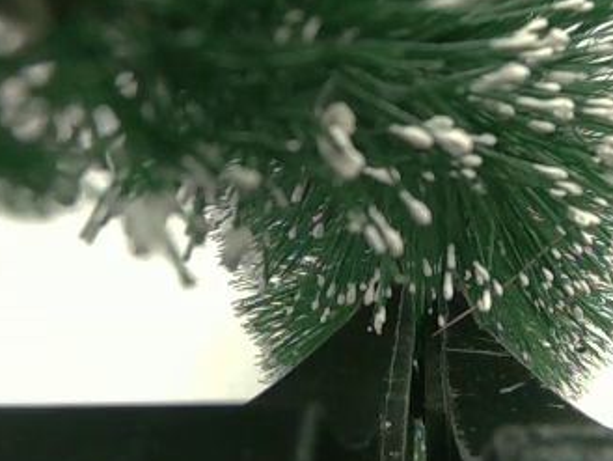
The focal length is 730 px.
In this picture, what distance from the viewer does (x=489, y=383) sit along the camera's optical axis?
8.3cm

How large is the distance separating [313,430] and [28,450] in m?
0.014

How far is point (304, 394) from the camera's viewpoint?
0.084 m

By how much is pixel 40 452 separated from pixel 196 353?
0.412m

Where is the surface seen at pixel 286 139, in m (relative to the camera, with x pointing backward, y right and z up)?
(-0.097, -0.002, 0.012)

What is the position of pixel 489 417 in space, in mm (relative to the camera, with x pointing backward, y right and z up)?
(-73, 19, -19)

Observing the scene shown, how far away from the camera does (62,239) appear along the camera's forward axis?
502 mm

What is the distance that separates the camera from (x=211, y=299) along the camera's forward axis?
1.513 ft

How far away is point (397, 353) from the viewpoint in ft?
0.313

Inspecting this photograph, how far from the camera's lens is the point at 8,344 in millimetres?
455

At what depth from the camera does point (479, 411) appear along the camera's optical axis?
74 millimetres

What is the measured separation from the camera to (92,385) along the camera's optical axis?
0.434 meters

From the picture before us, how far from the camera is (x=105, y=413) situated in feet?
0.120

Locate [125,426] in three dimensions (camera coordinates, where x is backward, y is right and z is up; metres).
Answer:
(-0.036, -0.008, -0.009)
